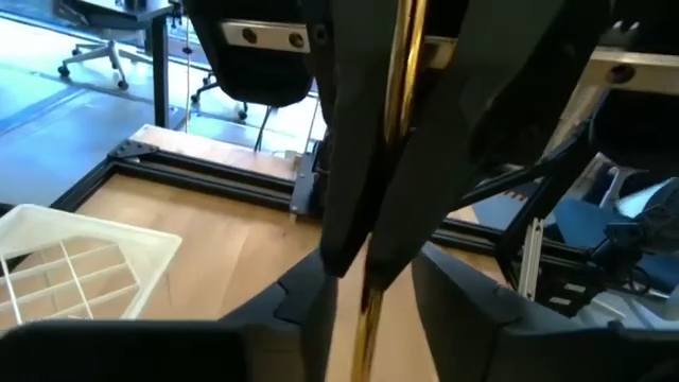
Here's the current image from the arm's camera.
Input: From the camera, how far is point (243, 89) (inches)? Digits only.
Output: 6.1
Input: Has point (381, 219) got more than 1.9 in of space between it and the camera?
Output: Yes
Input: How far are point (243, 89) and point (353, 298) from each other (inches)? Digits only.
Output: 16.1
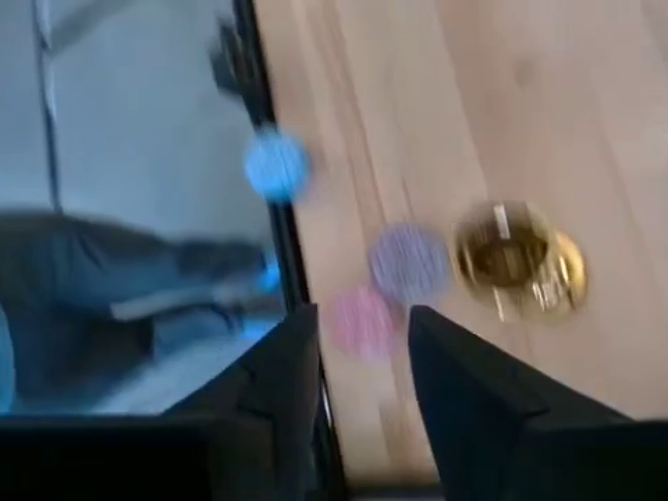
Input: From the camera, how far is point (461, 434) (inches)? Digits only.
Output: 3.0
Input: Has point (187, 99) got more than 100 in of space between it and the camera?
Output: No
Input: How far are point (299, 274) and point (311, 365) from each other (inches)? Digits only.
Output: 15.0
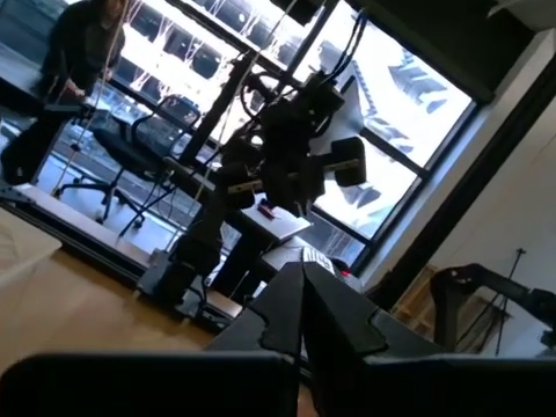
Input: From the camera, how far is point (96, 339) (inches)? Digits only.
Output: 21.2
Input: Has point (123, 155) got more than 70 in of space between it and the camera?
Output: Yes
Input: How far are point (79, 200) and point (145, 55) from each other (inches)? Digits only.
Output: 56.6
